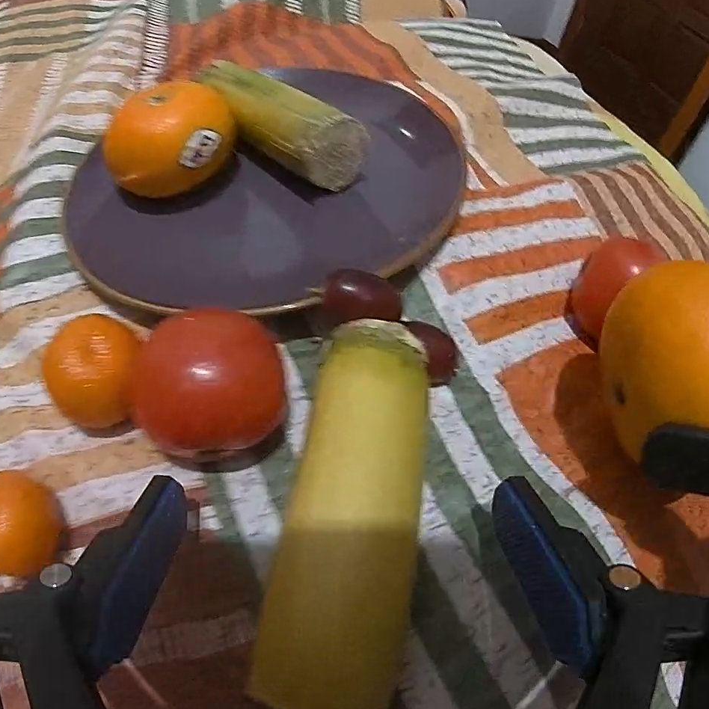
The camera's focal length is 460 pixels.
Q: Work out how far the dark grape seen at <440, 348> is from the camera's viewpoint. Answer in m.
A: 0.152
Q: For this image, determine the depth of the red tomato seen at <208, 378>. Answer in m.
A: 0.116
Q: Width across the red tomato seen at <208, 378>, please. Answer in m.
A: 0.044
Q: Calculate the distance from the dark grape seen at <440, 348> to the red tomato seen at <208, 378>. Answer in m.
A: 0.078
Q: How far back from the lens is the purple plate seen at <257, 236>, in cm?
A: 18.9
